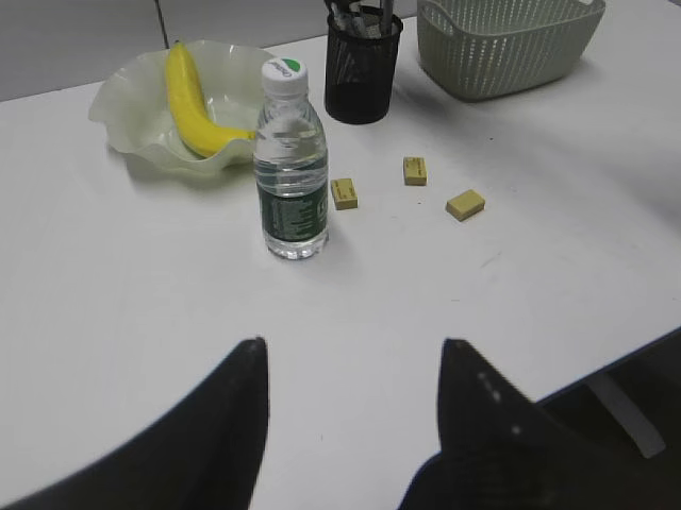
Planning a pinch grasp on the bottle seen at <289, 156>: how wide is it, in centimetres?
5 centimetres
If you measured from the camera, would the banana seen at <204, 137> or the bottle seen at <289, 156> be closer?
the bottle
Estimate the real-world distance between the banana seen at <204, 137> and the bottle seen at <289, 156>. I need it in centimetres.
19 centimetres
